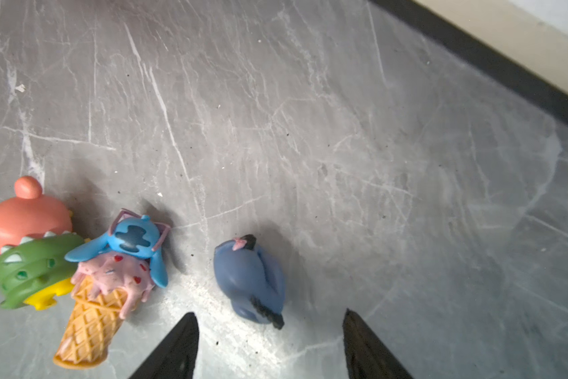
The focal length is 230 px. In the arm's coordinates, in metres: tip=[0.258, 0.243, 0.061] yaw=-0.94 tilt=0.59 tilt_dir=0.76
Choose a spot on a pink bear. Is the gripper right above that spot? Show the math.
Pink bear: at (22, 223)
Spot straight below the gripper: (271, 306)
Error right in the image ≈ -0.134 m
Error up in the image ≈ 0.038 m
Image right, in the arm's axes = (cos(yaw), sin(yaw)) = (cos(-0.94), sin(-0.94)) = (0.590, -0.808)
Image up, in the arm's axes = (-sin(yaw), cos(yaw)) = (0.808, 0.590)
Move = error right × image right + error up × image up = -0.134 × (0.590, -0.808) + 0.038 × (0.808, 0.590) = (-0.048, 0.131) m
Target = tip + move = (0.258, 0.243) + (-0.048, 0.131) = (0.210, 0.374) m
Distance to move = √((-0.048)² + 0.131²) = 0.140 m
Lined up (within 0.02 m)? 0.140 ≥ 0.02, so no
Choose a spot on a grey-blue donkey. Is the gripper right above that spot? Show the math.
Grey-blue donkey: at (252, 278)
Spot straight below the gripper: (271, 306)
Error right in the image ≈ -0.010 m
Error up in the image ≈ 0.012 m
Image right, in the arm's axes = (cos(yaw), sin(yaw)) = (cos(-0.94), sin(-0.94)) = (0.590, -0.808)
Image up, in the arm's axes = (-sin(yaw), cos(yaw)) = (0.808, 0.590)
Move = error right × image right + error up × image up = -0.010 × (0.590, -0.808) + 0.012 × (0.808, 0.590) = (0.004, 0.015) m
Target = tip + move = (0.258, 0.243) + (0.004, 0.015) = (0.262, 0.258) m
Distance to move = √(0.004² + 0.015²) = 0.016 m
Lined up (within 0.02 m)? 0.016 < 0.02, so yes
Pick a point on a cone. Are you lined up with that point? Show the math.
Cone: at (119, 268)
Spot straight below the gripper: (271, 306)
Error right in the image ≈ -0.081 m
Error up in the image ≈ 0.016 m
Image right, in the arm's axes = (cos(yaw), sin(yaw)) = (cos(-0.94), sin(-0.94)) = (0.590, -0.808)
Image up, in the arm's axes = (-sin(yaw), cos(yaw)) = (0.808, 0.590)
Move = error right × image right + error up × image up = -0.081 × (0.590, -0.808) + 0.016 × (0.808, 0.590) = (-0.035, 0.075) m
Target = tip + move = (0.258, 0.243) + (-0.035, 0.075) = (0.223, 0.318) m
Distance to move = √((-0.035)² + 0.075²) = 0.083 m
Lined up (within 0.02 m)? 0.083 ≥ 0.02, so no
